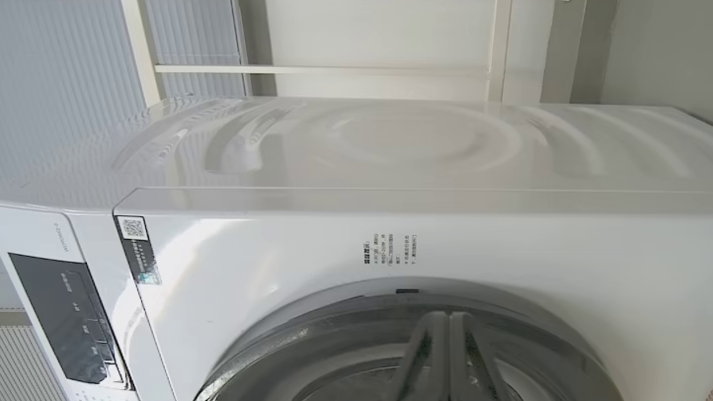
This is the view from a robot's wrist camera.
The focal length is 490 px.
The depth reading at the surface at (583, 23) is 97.5 cm.
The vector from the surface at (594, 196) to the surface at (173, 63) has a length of 108.6 cm.
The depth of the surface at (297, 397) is 46.5 cm.
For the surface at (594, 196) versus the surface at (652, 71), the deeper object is the surface at (652, 71).
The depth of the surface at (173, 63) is 123.5 cm.
